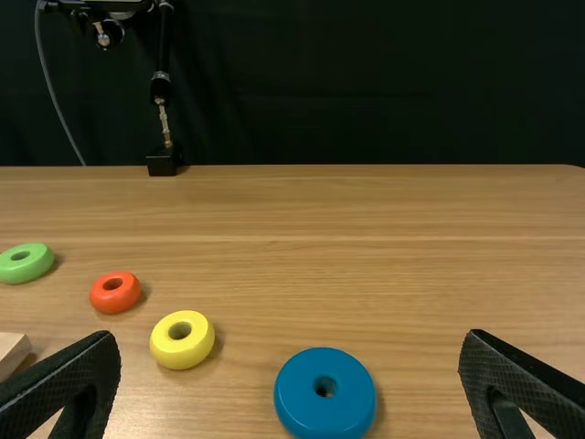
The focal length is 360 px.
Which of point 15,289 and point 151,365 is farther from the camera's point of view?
point 15,289

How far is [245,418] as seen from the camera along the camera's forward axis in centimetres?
23.5

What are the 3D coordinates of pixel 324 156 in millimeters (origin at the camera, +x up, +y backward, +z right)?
(132, -732, 77)

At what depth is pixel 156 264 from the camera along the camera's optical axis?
38.3 cm

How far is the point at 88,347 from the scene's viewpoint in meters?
0.082

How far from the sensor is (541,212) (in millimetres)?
461

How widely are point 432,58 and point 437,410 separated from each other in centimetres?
60.1

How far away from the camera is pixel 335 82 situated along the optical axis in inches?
26.04

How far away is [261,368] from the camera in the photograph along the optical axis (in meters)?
0.268

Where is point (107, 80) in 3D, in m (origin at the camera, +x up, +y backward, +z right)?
(0.263, -0.659, -0.336)

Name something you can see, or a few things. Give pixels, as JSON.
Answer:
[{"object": "dark blue ring", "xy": [326, 394]}]

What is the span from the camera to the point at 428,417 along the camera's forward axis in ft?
0.763

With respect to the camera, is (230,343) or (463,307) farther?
(463,307)

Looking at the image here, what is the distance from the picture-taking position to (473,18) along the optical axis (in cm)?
60.1

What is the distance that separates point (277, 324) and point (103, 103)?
600 millimetres

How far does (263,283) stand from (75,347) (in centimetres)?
27.6

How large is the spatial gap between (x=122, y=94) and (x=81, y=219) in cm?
31.4

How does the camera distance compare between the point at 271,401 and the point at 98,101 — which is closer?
the point at 271,401
